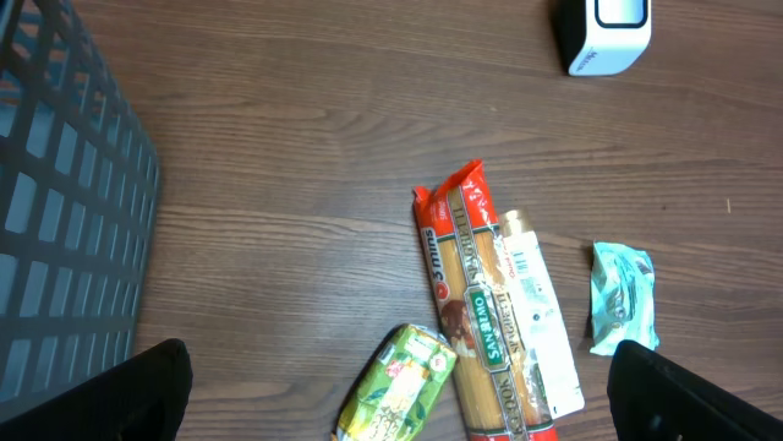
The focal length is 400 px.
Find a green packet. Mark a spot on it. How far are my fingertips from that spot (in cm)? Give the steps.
Where the fingertips would meet: pixel (388, 362), depth ≈ 9.5 cm
Green packet: pixel (393, 399), depth ≈ 35.5 cm
Forward = object depth − fingertip depth = 35.5 − 9.5 = 26.0 cm
Right of the fingertips ≈ 0.2 cm
Down from the fingertips ≈ 12.6 cm
Distance = √(forward² + right² + down²) = √(26.0² + 0.2² + 12.6²) = 28.9 cm
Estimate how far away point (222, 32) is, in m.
0.45
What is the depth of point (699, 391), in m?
0.07
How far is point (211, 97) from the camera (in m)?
0.42
